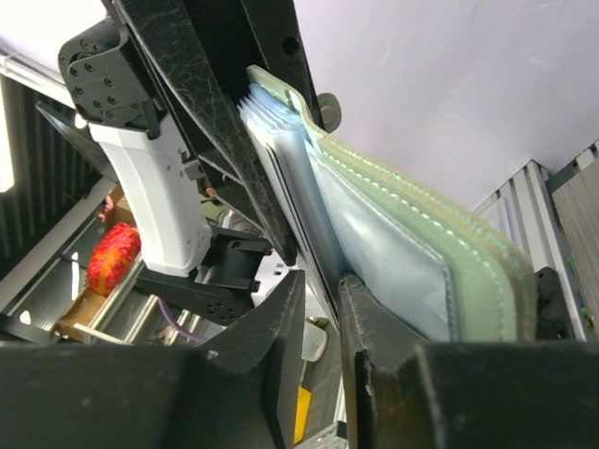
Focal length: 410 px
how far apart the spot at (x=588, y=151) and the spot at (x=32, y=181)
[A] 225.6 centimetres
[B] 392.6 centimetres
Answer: [B]
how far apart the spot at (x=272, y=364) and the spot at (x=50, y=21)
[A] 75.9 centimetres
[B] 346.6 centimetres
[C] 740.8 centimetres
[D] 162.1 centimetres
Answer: [A]
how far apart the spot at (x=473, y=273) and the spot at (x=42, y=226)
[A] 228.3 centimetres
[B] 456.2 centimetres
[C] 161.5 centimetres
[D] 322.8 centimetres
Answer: [B]
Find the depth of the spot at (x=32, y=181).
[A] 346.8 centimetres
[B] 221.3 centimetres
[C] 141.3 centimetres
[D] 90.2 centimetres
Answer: [A]
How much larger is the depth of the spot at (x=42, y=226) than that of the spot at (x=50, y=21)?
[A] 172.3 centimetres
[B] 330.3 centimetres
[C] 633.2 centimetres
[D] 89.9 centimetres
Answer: [B]
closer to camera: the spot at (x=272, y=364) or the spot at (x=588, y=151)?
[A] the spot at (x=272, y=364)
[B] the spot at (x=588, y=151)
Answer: [A]
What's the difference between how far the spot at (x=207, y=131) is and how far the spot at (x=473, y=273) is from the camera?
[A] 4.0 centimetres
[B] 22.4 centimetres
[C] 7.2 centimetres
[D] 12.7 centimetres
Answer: [C]
